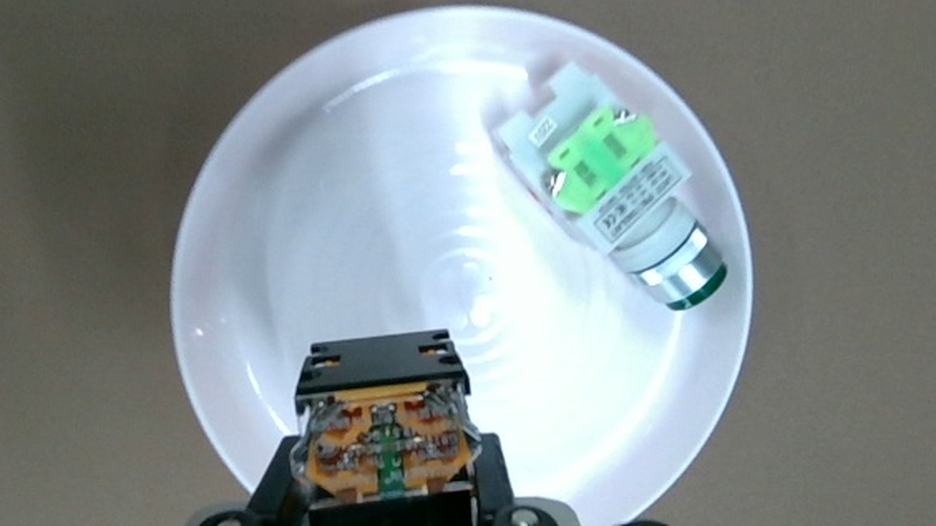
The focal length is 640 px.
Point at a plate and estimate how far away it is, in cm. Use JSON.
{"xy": [359, 208], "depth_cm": 21.4}
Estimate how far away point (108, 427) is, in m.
0.219
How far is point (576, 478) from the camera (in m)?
0.229
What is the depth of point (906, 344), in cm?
23.7
